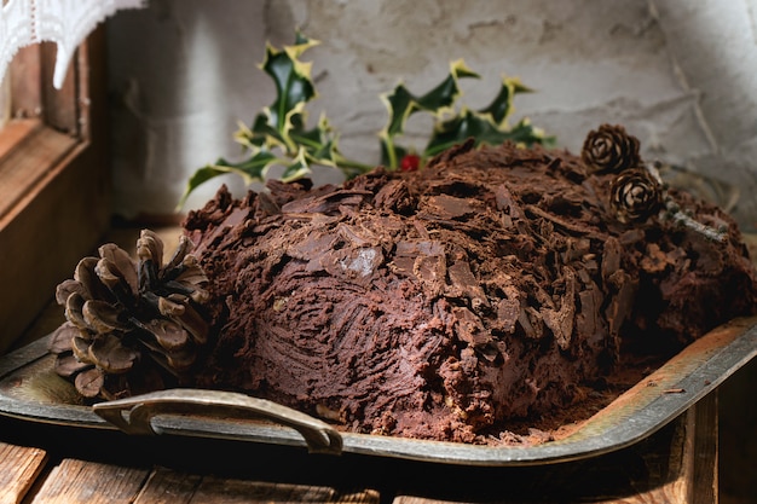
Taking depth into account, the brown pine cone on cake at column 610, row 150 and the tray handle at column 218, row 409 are 24.5cm apart.
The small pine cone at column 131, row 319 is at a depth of 60.2cm.
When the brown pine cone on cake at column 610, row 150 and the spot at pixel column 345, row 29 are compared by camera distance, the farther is the spot at pixel column 345, row 29.
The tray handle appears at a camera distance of 57.4cm.
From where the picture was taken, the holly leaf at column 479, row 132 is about 88.7cm away.
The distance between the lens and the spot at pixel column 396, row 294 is 58.9cm.
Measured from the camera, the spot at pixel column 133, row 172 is 98.0cm away.
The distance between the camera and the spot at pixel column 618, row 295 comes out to 66.4cm.
